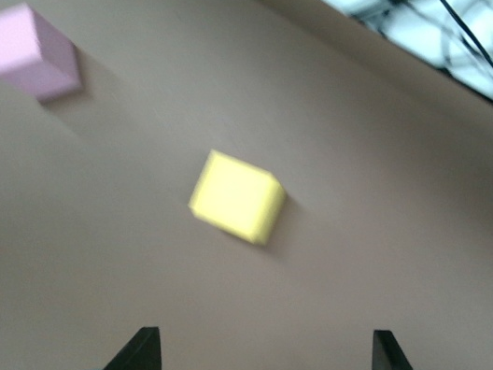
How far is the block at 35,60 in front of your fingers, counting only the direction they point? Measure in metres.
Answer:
Approximately 0.233 metres
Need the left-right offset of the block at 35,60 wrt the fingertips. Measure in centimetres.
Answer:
Left 25.6 centimetres
